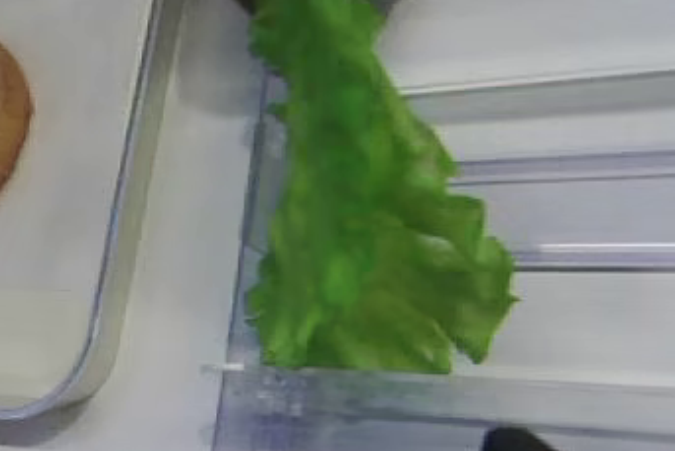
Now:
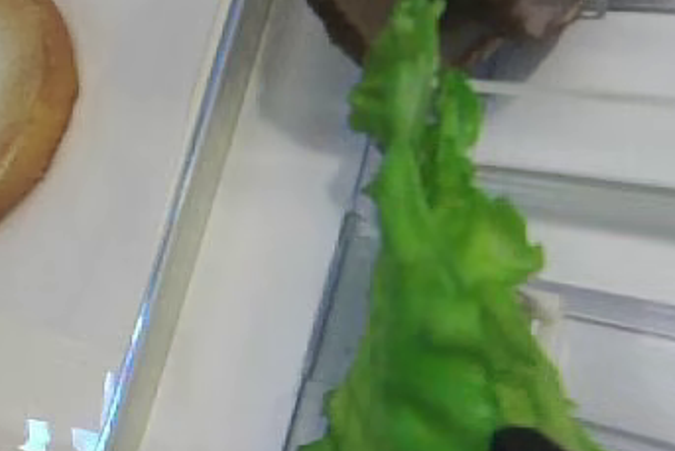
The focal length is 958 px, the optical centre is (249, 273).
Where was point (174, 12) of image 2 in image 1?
[104, 40]
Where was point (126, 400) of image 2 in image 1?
[99, 314]
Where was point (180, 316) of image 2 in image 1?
[133, 254]
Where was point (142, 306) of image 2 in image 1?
[103, 245]
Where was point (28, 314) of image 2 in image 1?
[6, 281]
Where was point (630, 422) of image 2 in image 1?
hidden
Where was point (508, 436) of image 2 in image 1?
on the gripper
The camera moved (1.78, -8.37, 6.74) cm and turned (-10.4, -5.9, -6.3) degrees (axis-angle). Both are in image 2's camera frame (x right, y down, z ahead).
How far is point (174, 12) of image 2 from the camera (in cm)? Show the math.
Match in image 1: (104, 40)
Lens distortion: small
With the camera's turn undone = (104, 40) rotated by (10.4, 5.9, 6.3) degrees = (235, -162)
Shift in y = -162 − 12 = -174 px
Pixels from centre = -162 − 273 = -435 px
Depth = (focal length × move down − pixels from centre × move ahead) ÷ shift = (958 × (-8.37) − (-435) × 6.74) ÷ (-174) = (-8018.46 − (-2931.9)) ÷ (-174) = -5086.56 ÷ (-174) = 29.2 cm
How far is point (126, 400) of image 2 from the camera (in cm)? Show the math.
Match in image 1: (99, 314)
Lens distortion: small
With the camera's turn undone = (99, 314) rotated by (10.4, 5.9, 6.3) degrees = (204, 129)
Shift in y = 129 − 400 = -271 px
Pixels from centre = 129 − 273 = -144 px
Depth = (focal length × move down − pixels from centre × move ahead) ÷ shift = (958 × (-8.37) − (-144) × 6.74) ÷ (-271) = (-8018.46 − (-970.56)) ÷ (-271) = -7047.9 ÷ (-271) = 26.0 cm
